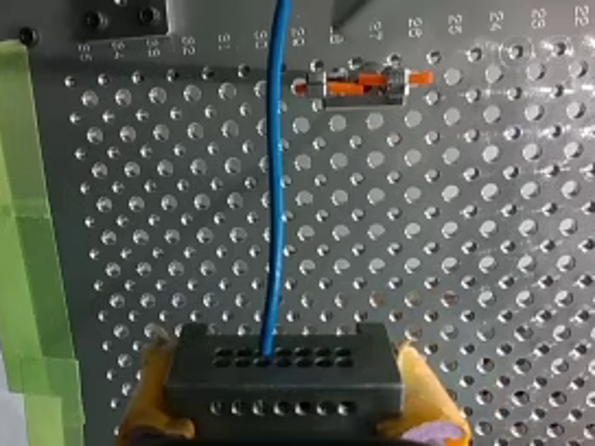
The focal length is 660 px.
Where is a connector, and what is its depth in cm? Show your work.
Pixel: (283, 368)
Edges: (167, 380), (399, 380)
Apparent size = 399 - 167 = 232 px
True size ≈ 4.0 cm
Distance from the camera = focal length * true size / apparent size = 660 * 4.0 / 232 = 11.4 cm
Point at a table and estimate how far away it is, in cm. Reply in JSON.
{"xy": [572, 272], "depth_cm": 35.9}
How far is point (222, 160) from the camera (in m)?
0.37
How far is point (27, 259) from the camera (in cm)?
41.0
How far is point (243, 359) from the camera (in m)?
0.12
